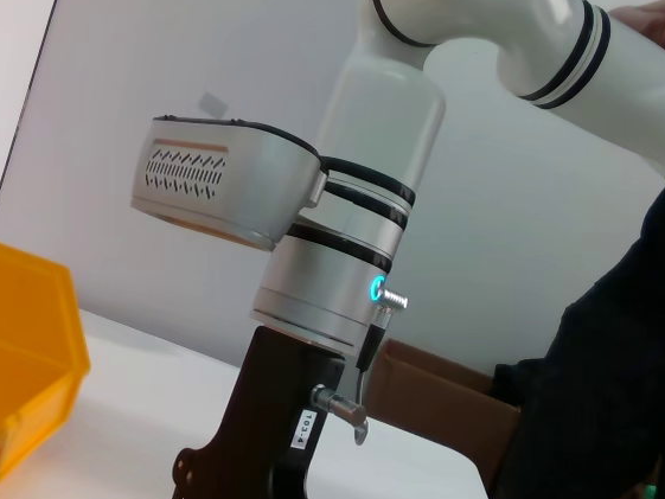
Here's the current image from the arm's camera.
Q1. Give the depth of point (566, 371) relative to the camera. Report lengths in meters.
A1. 1.13 m

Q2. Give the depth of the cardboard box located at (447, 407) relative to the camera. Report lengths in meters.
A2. 2.38 m

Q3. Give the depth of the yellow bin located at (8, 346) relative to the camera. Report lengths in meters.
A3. 0.47 m

